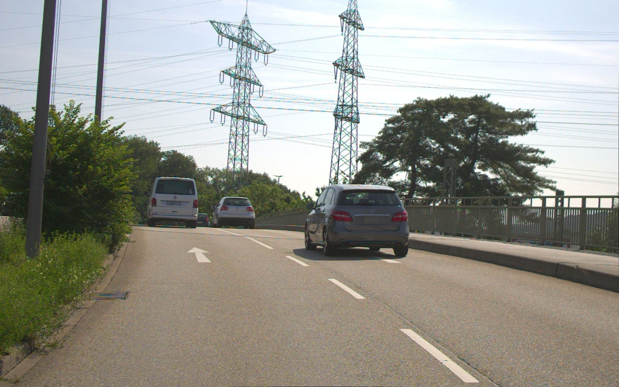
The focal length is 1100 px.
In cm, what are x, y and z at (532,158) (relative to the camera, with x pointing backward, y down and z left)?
(-6599, -183, -1341)

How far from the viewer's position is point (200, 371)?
9009mm

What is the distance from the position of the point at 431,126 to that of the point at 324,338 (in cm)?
5227

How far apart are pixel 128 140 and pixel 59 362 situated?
13811 millimetres

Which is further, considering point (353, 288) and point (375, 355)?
point (353, 288)

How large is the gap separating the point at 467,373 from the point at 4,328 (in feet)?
12.0

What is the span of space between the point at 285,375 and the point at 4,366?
2.18 meters

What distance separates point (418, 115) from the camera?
6412 centimetres

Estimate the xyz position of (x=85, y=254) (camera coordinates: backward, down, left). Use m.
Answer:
(-13.53, 0.79, 2.71)

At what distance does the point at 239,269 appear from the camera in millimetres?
19451

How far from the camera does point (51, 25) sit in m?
16.0

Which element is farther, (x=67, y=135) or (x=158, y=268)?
(x=67, y=135)

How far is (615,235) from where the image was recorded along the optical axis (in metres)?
23.4

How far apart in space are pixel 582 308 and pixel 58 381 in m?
7.22

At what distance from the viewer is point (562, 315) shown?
41.7 feet

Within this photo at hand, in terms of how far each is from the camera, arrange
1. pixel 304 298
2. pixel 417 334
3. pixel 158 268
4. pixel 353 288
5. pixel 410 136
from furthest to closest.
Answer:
pixel 410 136 → pixel 158 268 → pixel 353 288 → pixel 304 298 → pixel 417 334

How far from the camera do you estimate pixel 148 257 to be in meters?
21.9

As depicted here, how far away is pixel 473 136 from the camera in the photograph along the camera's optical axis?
209ft

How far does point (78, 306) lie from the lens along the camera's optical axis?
11.6 meters

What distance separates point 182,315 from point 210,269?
6.68 metres

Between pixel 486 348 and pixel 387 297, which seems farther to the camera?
pixel 387 297

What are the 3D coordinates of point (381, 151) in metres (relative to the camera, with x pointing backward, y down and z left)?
(-65.67, -2.23, -4.41)

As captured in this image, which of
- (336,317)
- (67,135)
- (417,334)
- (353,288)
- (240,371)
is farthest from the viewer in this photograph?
(67,135)
